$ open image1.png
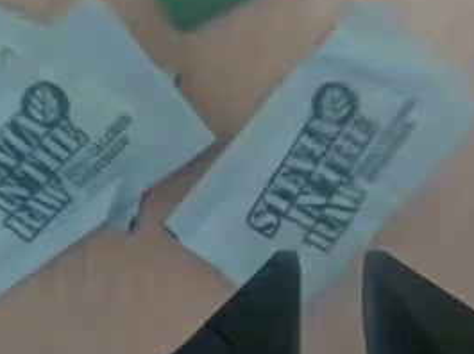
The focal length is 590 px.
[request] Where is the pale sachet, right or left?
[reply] Right
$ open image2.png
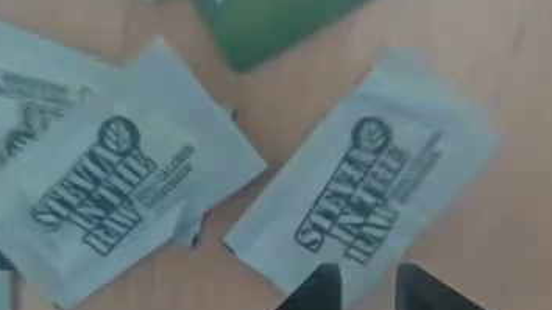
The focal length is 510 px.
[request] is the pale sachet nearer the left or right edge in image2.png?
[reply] Right
